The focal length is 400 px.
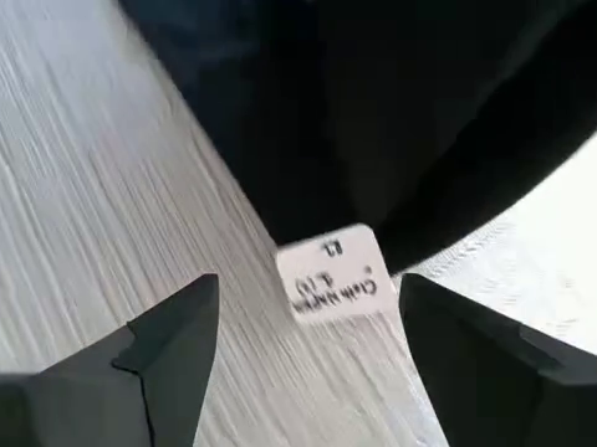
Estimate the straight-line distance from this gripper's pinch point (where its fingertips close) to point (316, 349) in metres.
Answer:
0.082

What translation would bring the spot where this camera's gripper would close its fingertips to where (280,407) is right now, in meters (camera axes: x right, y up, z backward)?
(-0.013, -0.060, -0.062)

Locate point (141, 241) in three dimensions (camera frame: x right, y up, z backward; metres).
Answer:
(-0.075, -0.009, -0.188)

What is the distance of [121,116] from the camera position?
0.689 ft

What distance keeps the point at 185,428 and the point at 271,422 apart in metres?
0.102

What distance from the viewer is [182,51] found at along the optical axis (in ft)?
0.747

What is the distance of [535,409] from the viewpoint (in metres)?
0.061

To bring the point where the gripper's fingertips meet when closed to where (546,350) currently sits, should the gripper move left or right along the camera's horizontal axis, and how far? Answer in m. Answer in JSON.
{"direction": "right", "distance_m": 0.036}

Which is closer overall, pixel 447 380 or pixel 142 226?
pixel 447 380

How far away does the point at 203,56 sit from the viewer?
0.749 feet

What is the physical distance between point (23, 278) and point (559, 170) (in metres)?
0.286

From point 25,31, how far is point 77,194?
112 mm

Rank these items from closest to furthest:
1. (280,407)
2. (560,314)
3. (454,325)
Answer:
(454,325)
(280,407)
(560,314)

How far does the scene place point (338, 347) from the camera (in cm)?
18.3

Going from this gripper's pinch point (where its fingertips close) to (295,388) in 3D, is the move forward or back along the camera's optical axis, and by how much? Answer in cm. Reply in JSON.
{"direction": "forward", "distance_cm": 6.5}

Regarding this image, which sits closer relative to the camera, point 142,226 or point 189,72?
point 142,226

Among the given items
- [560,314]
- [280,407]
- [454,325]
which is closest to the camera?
[454,325]

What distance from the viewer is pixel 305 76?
0.231 metres

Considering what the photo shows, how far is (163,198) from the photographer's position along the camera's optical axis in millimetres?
198

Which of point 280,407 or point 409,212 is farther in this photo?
point 409,212

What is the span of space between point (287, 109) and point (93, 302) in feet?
0.454

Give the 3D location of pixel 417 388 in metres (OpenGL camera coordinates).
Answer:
(0.053, -0.074, -0.182)

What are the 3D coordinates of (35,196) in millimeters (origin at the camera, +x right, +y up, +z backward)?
(-128, 13, -189)

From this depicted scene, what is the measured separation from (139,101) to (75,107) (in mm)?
34

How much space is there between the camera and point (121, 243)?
18.6 centimetres

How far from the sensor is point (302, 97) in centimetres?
22.6

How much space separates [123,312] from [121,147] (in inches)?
3.38
